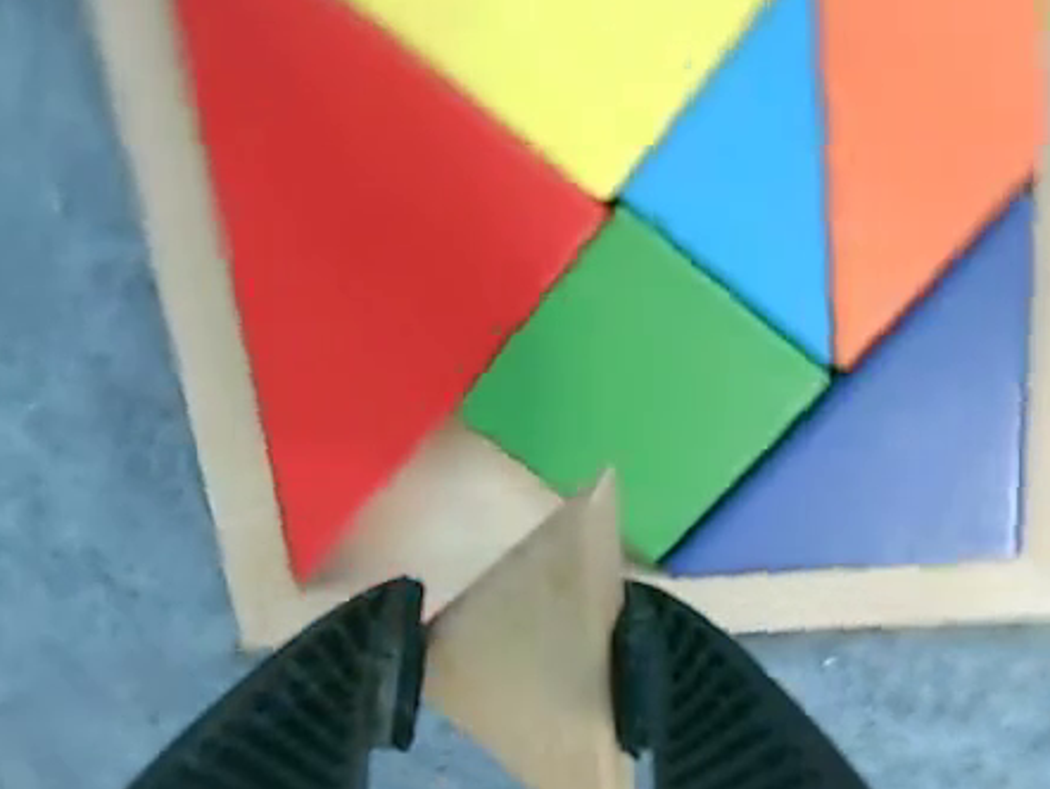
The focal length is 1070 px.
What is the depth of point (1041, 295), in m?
0.13
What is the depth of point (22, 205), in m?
0.15
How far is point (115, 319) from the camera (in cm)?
15.3
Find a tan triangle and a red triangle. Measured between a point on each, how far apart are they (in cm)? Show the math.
Tan triangle: at (521, 642), depth ≈ 12.0 cm
Red triangle: at (400, 231), depth ≈ 13.6 cm
Gap across the image ≈ 5.1 cm
Depth gap = 13.6 − 12.0 = 1.6 cm
Total distance = √(gap across the image² + depth gap²) = √(5.1² + 1.6²) = 5.3 cm
